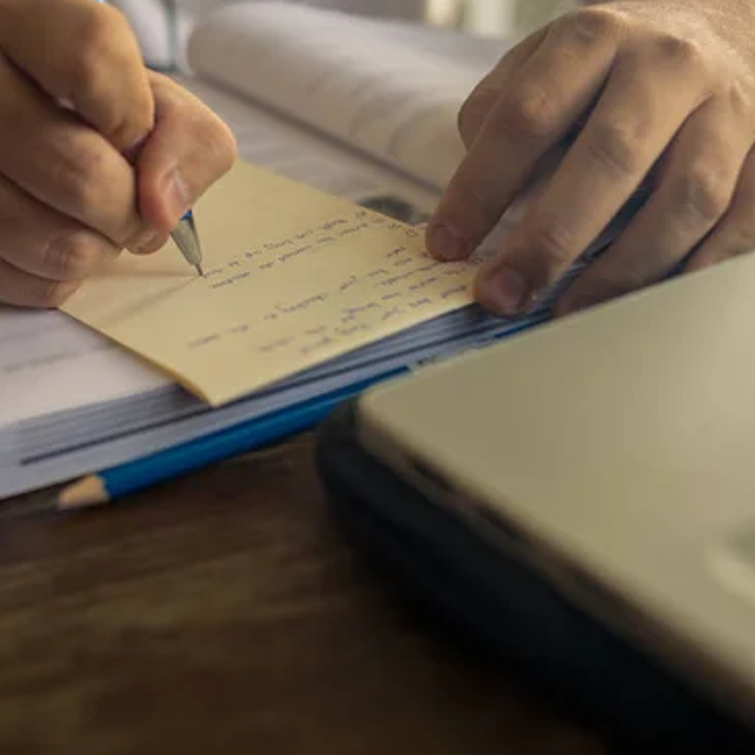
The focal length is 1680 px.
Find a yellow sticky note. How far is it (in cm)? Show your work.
Position in the image: (273, 287)
Endpoints: (67, 312), (479, 258)
Apparent span = √((479 - 67)² + (312 - 258)²) = 416 px
Actual span ≈ 12.7 cm
Distance from the camera = focal length · actual span / apparent span = 1680 · 12.7 / 416 = 51.3 cm
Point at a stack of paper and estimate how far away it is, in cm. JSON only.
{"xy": [207, 331], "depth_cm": 49.1}
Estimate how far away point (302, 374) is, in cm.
47.8
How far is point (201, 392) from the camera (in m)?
0.463
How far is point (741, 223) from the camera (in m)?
0.529
